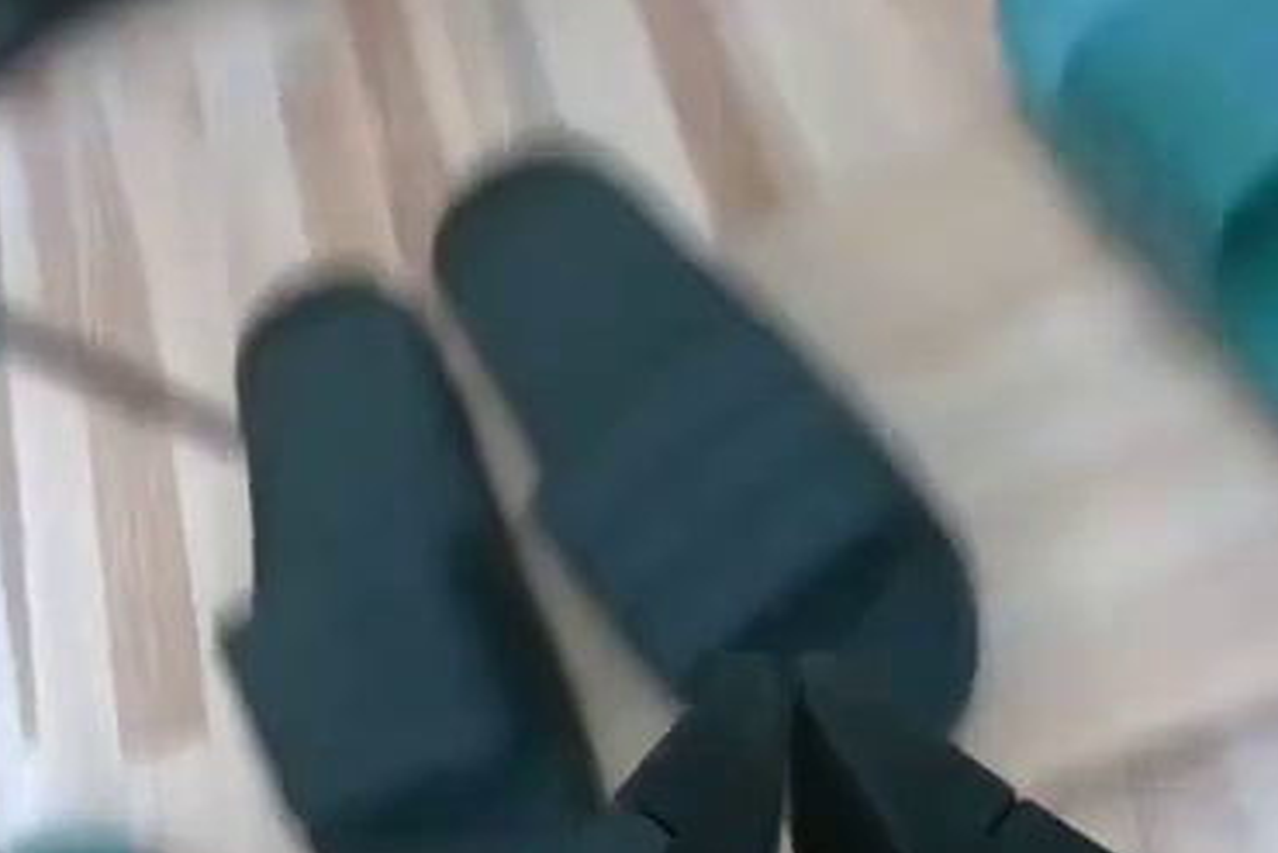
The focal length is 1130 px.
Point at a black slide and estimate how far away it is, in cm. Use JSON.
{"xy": [733, 516], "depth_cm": 29.1}
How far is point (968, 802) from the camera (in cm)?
7.3
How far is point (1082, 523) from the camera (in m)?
0.314
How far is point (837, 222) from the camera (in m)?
0.364
